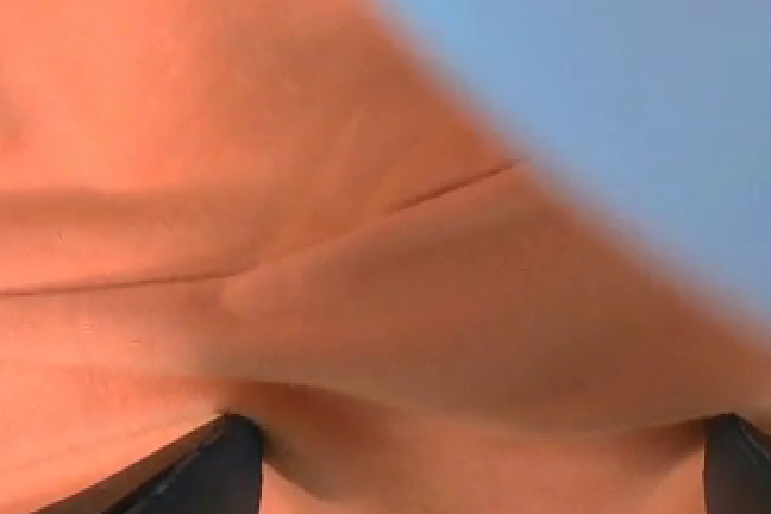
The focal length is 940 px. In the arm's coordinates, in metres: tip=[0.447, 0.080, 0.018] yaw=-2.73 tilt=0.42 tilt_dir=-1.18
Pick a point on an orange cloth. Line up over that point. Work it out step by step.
Orange cloth: pixel (98, 177)
Spot straight below the gripper: (478, 428)
Error right in the image ≈ -0.053 m
Error up in the image ≈ 0.043 m
Image right, in the arm's axes = (cos(yaw), sin(yaw)) = (cos(-2.73), sin(-2.73)) = (-0.916, -0.400)
Image up, in the arm's axes = (-sin(yaw), cos(yaw)) = (0.400, -0.916)
Move = error right × image right + error up × image up = -0.053 × (-0.916, -0.400) + 0.043 × (0.400, -0.916) = (0.066, -0.018) m
New position = tip + move = (0.447, 0.080) + (0.066, -0.018) = (0.513, 0.062) m
Distance to move = √(0.066² + (-0.018)²) = 0.068 m
Lined up to begin with (within 0.02 m)? 0.068 ≥ 0.02, so no
